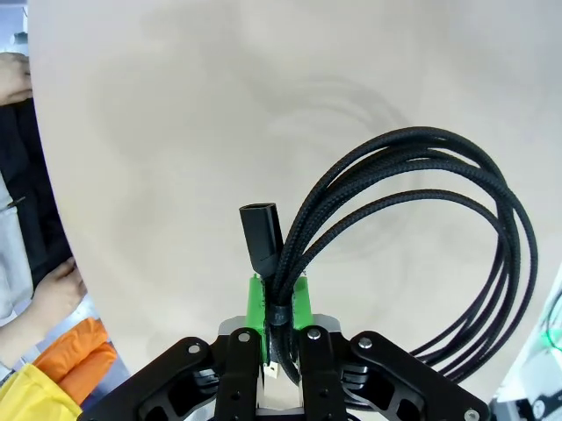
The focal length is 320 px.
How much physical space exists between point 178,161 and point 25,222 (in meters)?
0.329

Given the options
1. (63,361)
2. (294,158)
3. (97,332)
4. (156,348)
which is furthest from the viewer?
(97,332)

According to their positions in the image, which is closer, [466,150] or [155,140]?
[466,150]

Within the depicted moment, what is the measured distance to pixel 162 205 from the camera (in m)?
0.304

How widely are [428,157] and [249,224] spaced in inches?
3.21

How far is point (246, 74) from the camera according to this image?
0.236 meters

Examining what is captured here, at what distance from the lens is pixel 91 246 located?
1.159 ft

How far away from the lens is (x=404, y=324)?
309 millimetres

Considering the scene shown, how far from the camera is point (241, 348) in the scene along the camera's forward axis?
97 millimetres

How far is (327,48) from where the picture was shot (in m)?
0.216

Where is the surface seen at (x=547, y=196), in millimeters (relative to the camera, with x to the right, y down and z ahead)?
(248, -19, 221)

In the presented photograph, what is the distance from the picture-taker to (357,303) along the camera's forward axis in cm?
30.9

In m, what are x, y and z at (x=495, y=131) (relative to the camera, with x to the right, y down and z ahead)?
(0.176, -0.070, 0.212)

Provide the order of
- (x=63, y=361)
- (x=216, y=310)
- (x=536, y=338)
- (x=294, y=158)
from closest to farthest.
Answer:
1. (x=294, y=158)
2. (x=216, y=310)
3. (x=536, y=338)
4. (x=63, y=361)

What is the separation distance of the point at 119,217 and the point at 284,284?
26.0 cm

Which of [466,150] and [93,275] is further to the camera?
[93,275]

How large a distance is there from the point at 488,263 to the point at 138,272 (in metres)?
0.384

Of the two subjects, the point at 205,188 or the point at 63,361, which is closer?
the point at 205,188

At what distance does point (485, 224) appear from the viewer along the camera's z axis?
0.811ft

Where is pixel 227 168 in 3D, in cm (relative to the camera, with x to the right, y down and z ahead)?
(-4.6, -4.2, 27.4)

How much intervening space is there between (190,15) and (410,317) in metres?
0.356

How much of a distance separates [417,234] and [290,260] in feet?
0.572

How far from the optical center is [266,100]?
24.2 centimetres
